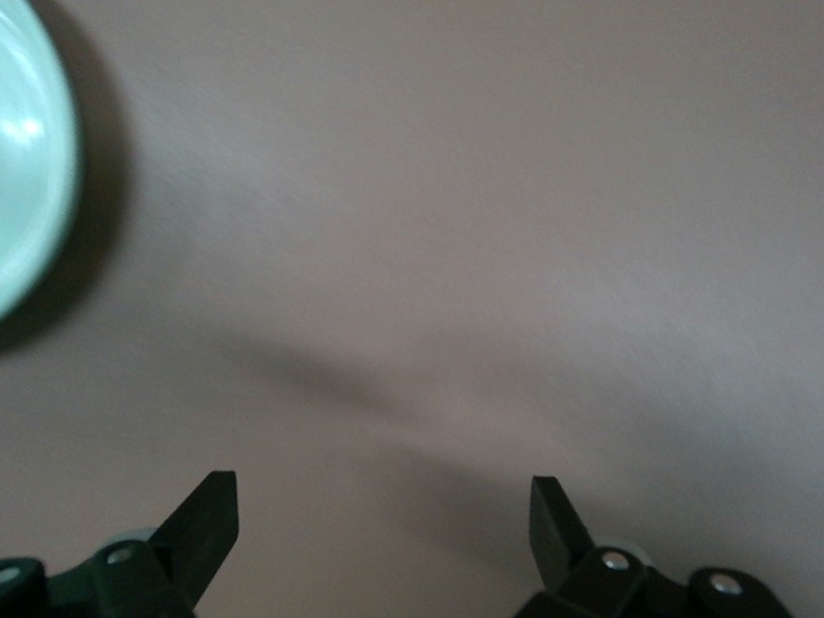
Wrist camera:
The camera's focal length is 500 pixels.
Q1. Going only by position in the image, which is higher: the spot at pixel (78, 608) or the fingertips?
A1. the fingertips

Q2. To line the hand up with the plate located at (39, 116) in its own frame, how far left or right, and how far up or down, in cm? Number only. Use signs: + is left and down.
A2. 16.3, -14.7

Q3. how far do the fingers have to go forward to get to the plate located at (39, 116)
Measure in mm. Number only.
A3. 77

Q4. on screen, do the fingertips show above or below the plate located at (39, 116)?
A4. below

